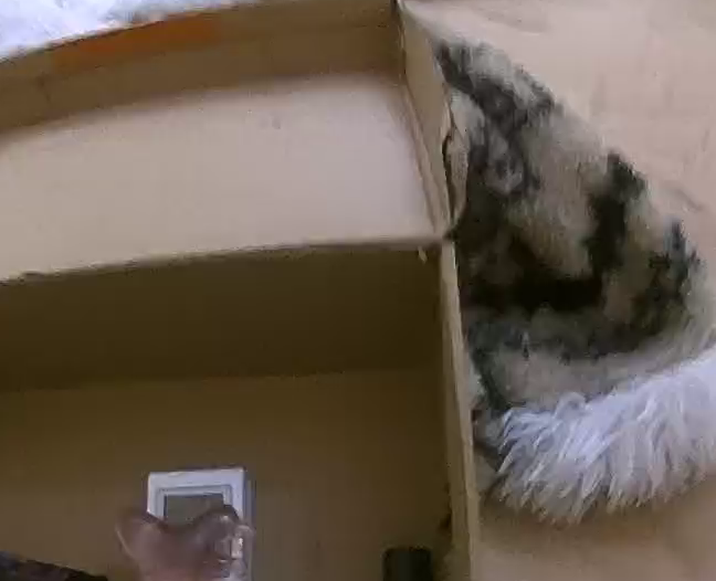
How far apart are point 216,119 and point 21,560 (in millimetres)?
240

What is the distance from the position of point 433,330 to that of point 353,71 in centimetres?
16.3

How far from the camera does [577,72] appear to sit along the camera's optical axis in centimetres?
71.7

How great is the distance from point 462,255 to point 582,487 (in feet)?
0.448

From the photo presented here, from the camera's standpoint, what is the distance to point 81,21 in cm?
58.8

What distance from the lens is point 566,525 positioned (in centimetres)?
30.1

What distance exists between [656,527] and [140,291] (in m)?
0.260

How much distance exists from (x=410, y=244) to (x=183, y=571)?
155 millimetres

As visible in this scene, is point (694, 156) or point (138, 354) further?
point (694, 156)

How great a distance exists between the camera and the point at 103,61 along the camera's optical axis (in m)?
0.366

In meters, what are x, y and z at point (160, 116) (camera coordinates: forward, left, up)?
(0.351, 0.102, 0.097)

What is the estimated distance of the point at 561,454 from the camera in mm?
285

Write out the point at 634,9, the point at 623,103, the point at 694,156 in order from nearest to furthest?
the point at 694,156 → the point at 623,103 → the point at 634,9

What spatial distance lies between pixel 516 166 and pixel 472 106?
0.041m

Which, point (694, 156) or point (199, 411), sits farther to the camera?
point (694, 156)

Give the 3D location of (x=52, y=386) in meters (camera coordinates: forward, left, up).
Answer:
(0.328, 0.159, -0.048)

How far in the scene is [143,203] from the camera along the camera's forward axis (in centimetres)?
27.4

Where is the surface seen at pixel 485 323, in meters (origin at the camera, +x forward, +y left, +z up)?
(0.357, -0.068, -0.016)

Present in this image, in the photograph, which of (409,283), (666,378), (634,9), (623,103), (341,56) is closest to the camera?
(409,283)

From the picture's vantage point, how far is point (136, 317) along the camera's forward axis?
10.72 inches

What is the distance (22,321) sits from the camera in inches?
10.56

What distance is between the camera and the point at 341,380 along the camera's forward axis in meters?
0.323

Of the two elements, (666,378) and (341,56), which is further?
(341,56)
